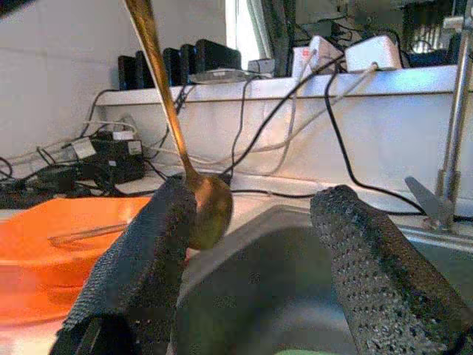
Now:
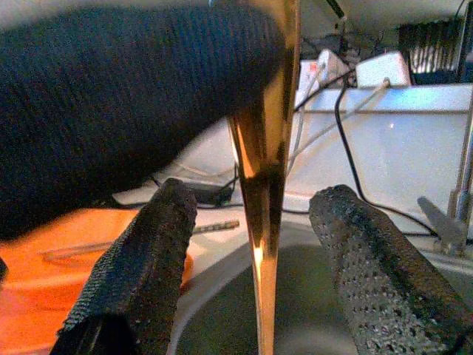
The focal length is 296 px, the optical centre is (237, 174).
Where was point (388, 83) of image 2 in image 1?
[376, 67]
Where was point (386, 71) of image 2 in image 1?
[375, 54]
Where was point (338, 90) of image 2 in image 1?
[330, 75]
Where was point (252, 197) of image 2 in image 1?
moved
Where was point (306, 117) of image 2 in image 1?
[298, 102]
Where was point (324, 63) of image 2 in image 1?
[315, 49]
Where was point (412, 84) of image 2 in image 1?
[402, 67]
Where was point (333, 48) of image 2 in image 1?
[324, 33]
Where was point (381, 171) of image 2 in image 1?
[372, 153]
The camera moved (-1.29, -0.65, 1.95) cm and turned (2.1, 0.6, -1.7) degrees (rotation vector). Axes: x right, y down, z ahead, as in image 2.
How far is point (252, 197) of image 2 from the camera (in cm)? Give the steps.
Match in image 1: it moved, so can't triangulate
Depth by eye ≈ 8.1 cm
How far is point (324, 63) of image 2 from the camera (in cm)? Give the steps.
Match in image 1: (315, 49)
Lens distortion: small
With the camera's turn undone = (315, 49) rotated by (-2.1, -0.6, 1.7) degrees = (314, 64)
Shift in x = 314 - 324 = -10 px
Pixels from centre = 314 - 237 = 77 px
Depth = (focal length * move right - pixels from centre * move ahead) / shift = (296 * (-1.29) - 77 * 1.95) / (-10) = (-381.84 - 150.15) / (-10) = -531.99 / (-10) = 53.2 cm
